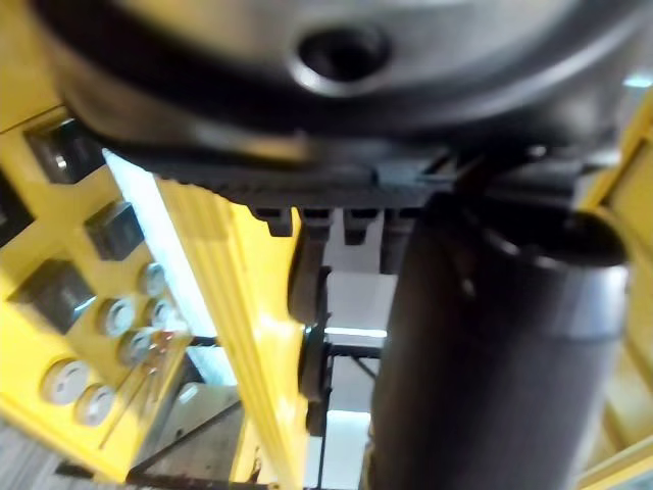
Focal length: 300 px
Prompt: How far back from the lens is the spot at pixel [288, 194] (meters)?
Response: 0.072 m

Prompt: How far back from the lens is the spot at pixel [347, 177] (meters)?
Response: 0.062 m

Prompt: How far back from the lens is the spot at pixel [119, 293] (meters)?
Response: 0.801 m

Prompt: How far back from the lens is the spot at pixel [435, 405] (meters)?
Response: 0.059 m

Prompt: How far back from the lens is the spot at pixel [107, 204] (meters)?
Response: 0.746 m

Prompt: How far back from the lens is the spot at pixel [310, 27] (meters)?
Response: 0.042 m

